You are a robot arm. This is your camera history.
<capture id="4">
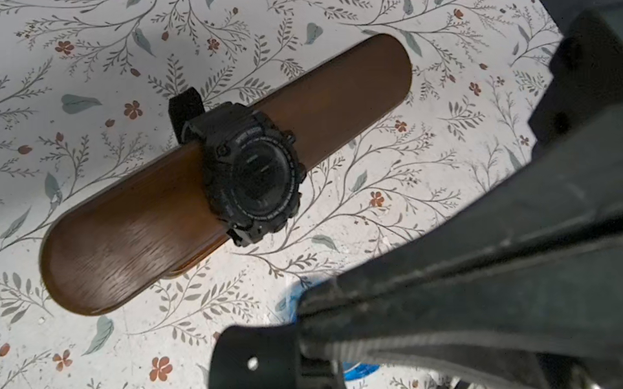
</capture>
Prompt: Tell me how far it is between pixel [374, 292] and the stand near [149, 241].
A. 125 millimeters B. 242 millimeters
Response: A

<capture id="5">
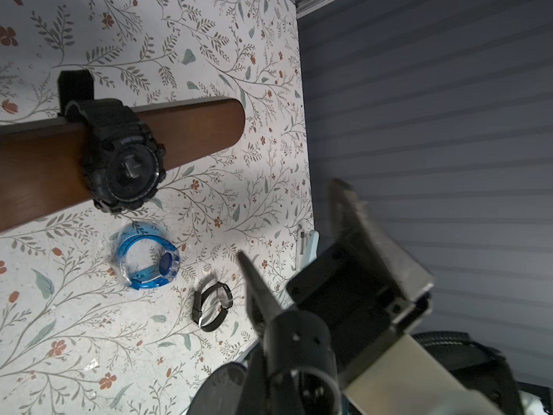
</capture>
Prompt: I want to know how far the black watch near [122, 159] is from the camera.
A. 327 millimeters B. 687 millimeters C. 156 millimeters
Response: C

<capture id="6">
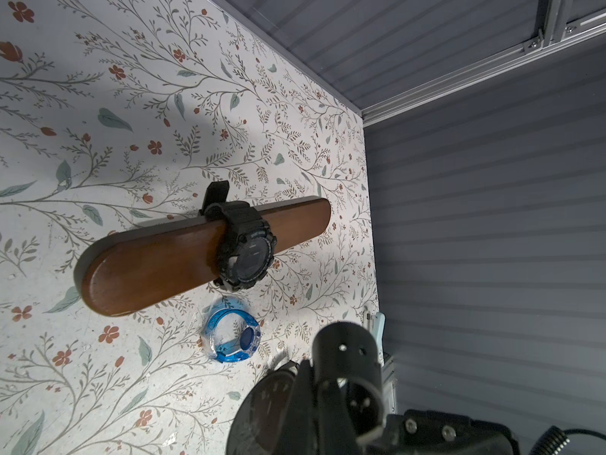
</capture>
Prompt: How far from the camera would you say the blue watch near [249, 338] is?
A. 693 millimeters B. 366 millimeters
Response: B

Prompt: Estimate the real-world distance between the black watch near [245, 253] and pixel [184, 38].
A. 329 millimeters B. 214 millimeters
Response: A

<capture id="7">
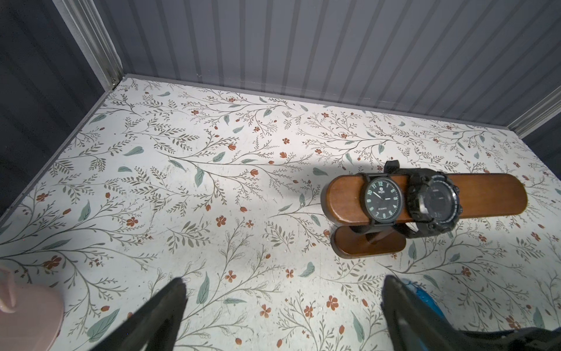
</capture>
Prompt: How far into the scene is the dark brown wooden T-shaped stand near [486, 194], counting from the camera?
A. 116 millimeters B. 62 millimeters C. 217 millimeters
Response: C

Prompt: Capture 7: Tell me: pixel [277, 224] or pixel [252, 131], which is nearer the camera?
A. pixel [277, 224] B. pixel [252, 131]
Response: A

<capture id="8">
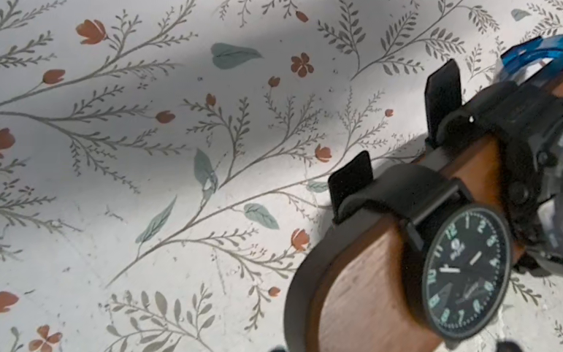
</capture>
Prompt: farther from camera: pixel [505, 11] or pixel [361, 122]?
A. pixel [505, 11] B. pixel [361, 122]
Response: A

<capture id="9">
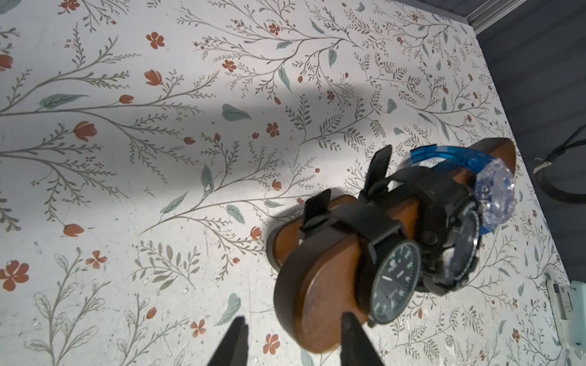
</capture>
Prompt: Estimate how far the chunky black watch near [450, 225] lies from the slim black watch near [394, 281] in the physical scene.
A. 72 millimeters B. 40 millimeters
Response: B

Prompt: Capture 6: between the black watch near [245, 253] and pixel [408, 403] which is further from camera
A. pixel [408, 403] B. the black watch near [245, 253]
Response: A

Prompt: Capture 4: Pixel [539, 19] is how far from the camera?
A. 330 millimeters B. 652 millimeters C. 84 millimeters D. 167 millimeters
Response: B

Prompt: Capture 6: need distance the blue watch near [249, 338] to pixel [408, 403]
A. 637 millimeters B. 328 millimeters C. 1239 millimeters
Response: A

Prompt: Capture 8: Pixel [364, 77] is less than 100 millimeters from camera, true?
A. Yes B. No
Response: B

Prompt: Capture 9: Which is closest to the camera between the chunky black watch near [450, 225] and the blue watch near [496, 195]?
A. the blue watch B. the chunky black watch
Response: B

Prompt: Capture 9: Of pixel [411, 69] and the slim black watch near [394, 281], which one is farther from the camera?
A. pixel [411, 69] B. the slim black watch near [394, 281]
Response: A

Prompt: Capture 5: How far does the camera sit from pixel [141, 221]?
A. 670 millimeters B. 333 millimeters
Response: B

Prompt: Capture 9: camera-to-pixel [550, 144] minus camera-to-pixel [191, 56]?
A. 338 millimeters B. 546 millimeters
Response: A

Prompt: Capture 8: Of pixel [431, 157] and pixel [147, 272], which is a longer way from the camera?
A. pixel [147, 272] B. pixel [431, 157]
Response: A

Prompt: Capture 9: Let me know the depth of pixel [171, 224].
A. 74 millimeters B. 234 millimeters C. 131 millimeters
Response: B

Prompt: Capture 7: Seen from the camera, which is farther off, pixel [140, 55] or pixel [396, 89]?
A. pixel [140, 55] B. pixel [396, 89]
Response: B

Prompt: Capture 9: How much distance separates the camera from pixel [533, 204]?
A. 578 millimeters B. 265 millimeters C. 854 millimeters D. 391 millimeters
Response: A

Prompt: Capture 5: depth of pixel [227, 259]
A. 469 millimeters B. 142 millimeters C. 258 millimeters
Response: A

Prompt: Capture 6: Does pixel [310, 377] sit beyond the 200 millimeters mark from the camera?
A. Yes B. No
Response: B

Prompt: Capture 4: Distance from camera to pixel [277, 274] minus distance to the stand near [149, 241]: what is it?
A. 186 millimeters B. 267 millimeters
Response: A

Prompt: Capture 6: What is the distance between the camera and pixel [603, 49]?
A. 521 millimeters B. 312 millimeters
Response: A

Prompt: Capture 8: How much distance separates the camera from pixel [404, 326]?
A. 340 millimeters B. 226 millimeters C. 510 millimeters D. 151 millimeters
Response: D

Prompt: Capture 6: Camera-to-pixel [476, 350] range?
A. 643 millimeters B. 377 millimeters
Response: A

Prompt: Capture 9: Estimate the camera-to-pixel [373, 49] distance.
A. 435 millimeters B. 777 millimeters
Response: A

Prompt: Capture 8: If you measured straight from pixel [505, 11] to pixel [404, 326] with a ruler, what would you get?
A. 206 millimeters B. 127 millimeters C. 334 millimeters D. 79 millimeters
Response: C

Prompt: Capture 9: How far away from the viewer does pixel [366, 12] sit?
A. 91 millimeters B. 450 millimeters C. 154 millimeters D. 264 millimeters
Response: B

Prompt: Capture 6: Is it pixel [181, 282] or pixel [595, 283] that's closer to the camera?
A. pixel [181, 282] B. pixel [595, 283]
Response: A

